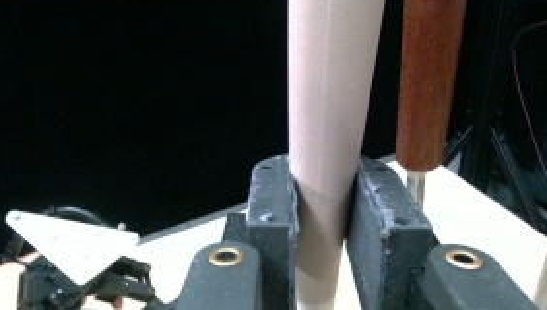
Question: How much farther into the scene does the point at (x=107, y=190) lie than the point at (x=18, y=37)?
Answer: 0.8 ft

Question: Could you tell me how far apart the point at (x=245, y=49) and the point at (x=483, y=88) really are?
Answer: 2.6 ft

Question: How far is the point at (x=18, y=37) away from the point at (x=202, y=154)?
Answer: 1.8 ft

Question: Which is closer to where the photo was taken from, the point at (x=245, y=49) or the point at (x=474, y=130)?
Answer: the point at (x=245, y=49)

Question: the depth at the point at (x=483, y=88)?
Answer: 4.4 ft

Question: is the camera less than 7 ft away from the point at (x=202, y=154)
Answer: yes

